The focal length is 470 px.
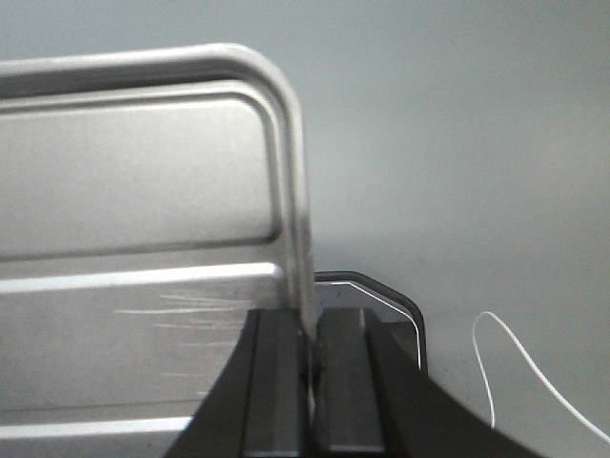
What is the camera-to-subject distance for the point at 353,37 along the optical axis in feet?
3.230

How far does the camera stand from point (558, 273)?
3.231 feet

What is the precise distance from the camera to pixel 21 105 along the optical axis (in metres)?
0.124

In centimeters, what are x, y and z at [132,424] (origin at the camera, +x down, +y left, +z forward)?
(6.0, 4.8, 13.4)

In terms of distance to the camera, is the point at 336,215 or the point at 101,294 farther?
the point at 336,215

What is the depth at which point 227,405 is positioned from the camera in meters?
0.081

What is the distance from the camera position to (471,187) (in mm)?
927

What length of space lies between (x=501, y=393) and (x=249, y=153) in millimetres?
1179

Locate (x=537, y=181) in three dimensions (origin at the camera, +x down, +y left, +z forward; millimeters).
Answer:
(-63, -469, 957)

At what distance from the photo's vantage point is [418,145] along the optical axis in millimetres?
930

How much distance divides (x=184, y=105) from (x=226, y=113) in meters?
0.011

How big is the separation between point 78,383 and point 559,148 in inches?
42.75

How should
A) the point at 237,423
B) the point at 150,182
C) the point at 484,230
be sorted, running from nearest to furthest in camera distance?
the point at 237,423
the point at 150,182
the point at 484,230

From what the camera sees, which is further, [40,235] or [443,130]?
[443,130]

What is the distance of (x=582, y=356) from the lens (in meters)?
1.033

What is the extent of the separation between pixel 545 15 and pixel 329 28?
466 millimetres

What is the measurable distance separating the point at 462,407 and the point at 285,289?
6.0cm

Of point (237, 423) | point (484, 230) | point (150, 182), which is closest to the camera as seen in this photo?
point (237, 423)

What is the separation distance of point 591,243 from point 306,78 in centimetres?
72.1

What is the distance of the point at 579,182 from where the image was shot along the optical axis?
3.381 feet

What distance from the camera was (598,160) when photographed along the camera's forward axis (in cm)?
102.6

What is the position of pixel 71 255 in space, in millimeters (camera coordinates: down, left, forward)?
(11, 59, 121)

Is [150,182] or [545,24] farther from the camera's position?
[545,24]
